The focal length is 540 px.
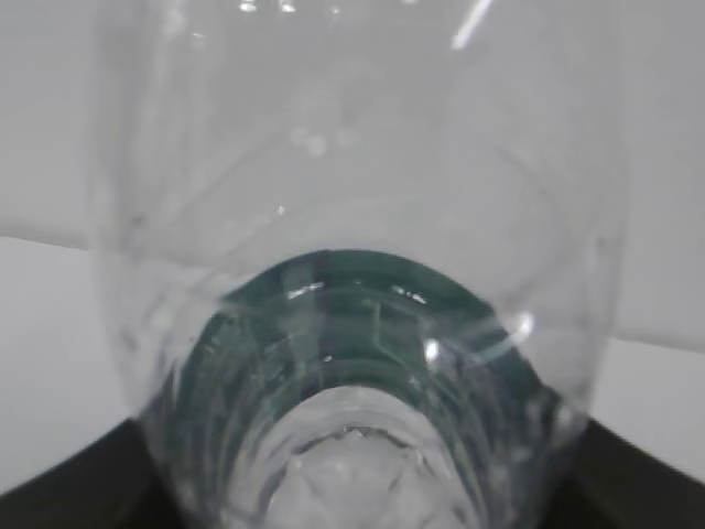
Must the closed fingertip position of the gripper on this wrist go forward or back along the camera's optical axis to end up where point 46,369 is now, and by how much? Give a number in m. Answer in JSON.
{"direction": "forward", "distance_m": 0.286}

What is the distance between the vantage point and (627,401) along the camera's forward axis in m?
0.438

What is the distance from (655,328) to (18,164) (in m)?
0.636

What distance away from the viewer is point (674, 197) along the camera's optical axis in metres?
0.460

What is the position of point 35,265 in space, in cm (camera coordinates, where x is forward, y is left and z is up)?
(51.1, 29.9, -1.9)

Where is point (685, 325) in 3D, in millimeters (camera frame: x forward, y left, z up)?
(529, -321, -78)

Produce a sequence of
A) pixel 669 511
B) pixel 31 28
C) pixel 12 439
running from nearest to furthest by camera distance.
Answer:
pixel 669 511 → pixel 12 439 → pixel 31 28

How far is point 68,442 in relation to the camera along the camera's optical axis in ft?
1.173

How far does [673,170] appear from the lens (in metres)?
0.447

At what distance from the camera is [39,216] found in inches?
21.55

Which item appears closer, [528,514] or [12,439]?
[528,514]

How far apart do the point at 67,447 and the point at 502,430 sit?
13.67 inches

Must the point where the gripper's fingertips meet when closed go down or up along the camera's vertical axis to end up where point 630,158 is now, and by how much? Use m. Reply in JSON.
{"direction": "up", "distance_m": 0.096}

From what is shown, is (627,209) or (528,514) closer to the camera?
(528,514)

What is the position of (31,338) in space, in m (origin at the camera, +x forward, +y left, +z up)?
(0.431, 0.256, -0.074)

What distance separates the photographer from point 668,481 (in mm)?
68

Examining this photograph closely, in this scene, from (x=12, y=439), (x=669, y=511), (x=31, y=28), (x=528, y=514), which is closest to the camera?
(x=669, y=511)

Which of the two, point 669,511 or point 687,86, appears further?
point 687,86

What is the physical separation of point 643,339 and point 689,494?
54.4cm

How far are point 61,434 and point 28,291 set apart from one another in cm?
17.2

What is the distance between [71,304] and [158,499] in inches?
17.98

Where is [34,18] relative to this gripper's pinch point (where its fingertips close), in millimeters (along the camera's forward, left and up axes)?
(319, 258, 209)

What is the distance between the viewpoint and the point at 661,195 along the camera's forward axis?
18.13 inches

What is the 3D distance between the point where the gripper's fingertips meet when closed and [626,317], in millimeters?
493

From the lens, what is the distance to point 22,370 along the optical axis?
0.404 m

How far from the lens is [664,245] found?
0.485 metres

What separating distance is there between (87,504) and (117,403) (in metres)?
0.362
